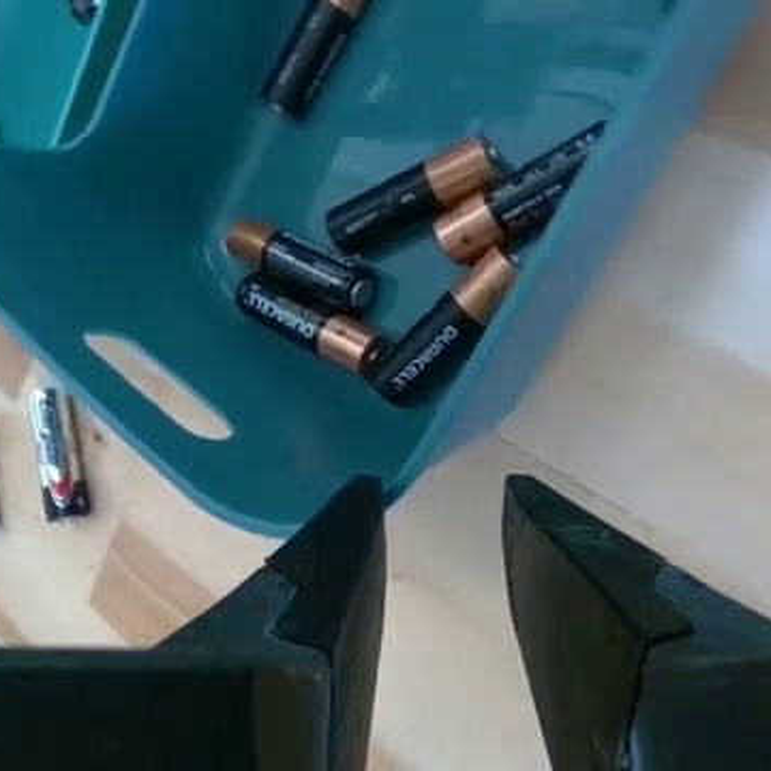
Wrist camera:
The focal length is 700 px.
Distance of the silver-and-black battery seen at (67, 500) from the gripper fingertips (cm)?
approx. 18.7cm
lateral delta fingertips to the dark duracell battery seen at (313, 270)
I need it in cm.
2.6cm to the left
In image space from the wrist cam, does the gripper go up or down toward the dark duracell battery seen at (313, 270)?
up
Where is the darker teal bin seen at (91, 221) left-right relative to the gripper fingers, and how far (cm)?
8.5cm to the left
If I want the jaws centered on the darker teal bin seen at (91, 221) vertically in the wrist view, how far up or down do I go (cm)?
3.3cm up
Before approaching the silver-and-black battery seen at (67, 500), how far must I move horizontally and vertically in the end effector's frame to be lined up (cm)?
11.9cm to the left and 6.9cm down
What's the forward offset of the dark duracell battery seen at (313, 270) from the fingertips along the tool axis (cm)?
approx. 10.1cm
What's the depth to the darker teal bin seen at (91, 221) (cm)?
approx. 18.5cm
